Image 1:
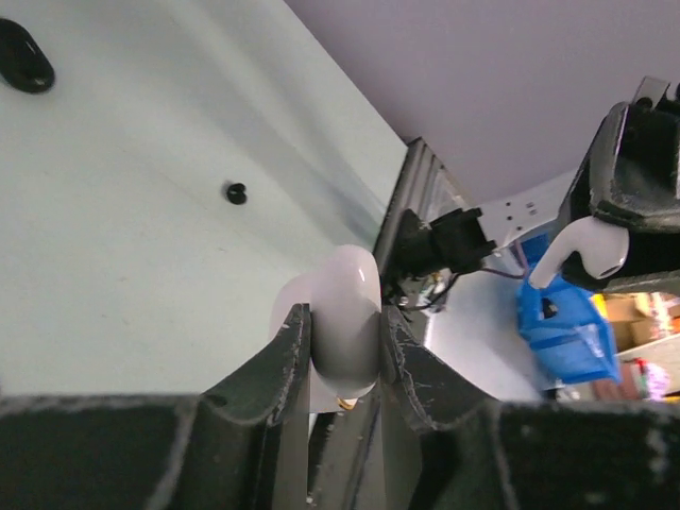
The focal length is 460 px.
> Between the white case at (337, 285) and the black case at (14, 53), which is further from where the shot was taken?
black case
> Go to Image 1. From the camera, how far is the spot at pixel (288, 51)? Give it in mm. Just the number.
701
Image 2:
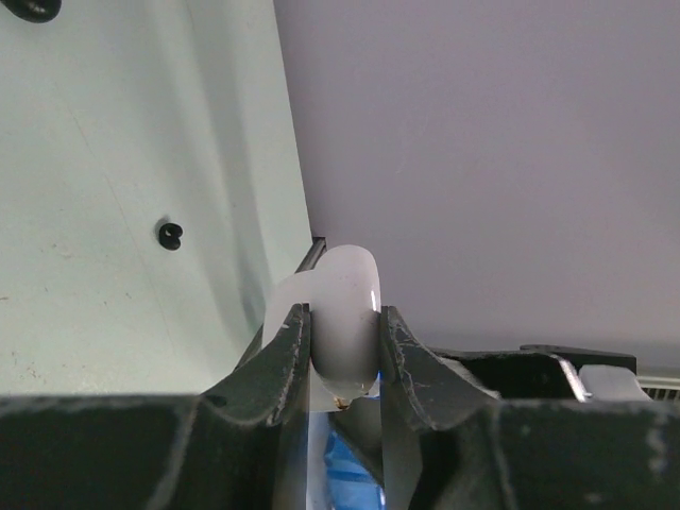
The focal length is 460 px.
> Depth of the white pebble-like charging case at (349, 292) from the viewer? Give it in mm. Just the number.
143
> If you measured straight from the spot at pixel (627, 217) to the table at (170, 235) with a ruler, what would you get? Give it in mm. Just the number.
734
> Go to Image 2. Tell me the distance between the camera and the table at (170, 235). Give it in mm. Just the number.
440
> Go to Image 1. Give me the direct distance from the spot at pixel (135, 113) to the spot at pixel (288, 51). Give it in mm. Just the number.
312
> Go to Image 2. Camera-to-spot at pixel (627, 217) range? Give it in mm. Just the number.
766
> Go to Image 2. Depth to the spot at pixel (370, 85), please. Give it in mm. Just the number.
767
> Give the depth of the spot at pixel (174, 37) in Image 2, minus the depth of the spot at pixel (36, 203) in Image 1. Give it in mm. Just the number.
76
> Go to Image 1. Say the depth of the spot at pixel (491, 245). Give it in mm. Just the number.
597
